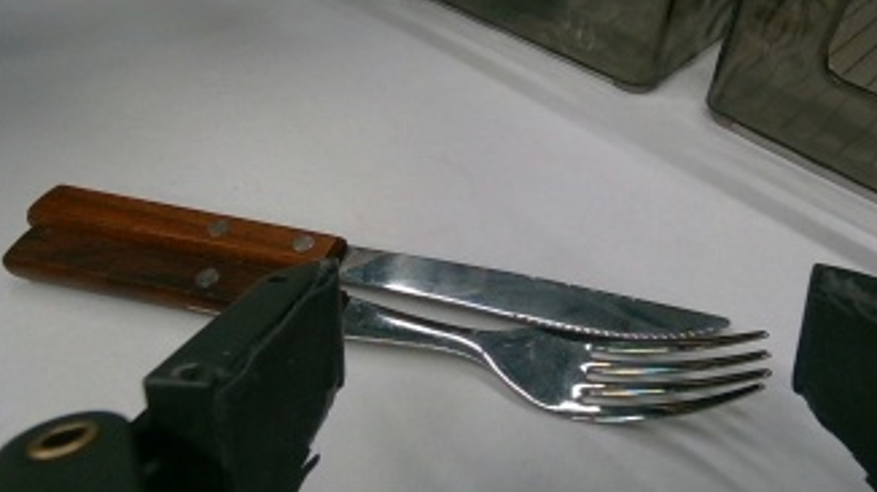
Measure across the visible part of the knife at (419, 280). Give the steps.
Real size ~ 19.5 cm
Edge pixels: (29, 208), (706, 334)
Apparent size = sqrt((706 - 29)**2 + (334 - 208)**2) = 689 px
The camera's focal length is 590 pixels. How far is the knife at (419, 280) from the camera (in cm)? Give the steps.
Depth = focal length * real size / apparent size = 590 * 19.5 / 689 = 16.7 cm
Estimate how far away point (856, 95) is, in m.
0.175
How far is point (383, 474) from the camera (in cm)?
12.8
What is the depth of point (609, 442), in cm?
13.3
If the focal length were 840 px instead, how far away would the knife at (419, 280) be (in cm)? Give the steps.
Depth = focal length * real size / apparent size = 840 * 19.5 / 689 = 23.8 cm
